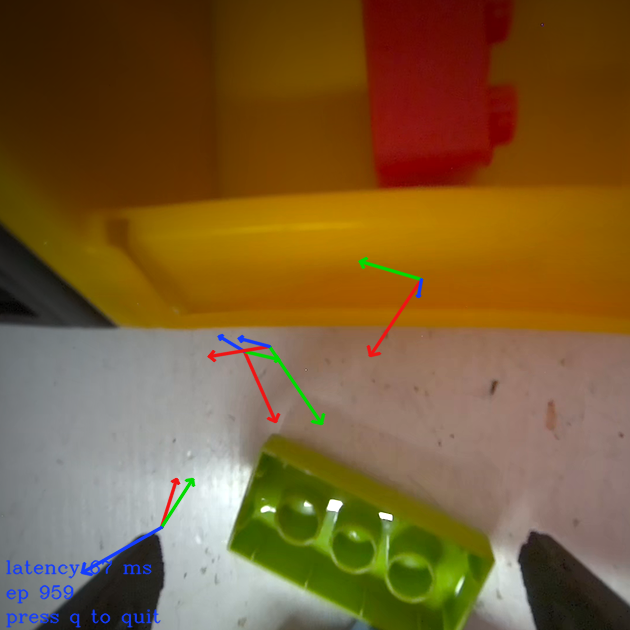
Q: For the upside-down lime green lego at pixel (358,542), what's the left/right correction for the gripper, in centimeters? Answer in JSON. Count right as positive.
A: {"right_cm": 0.7}
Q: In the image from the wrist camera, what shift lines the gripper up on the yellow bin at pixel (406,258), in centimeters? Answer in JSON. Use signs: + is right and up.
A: {"right_cm": 1.2, "up_cm": 6.9}
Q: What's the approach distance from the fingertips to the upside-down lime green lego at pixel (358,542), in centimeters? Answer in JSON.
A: {"result_cm": 1.0}
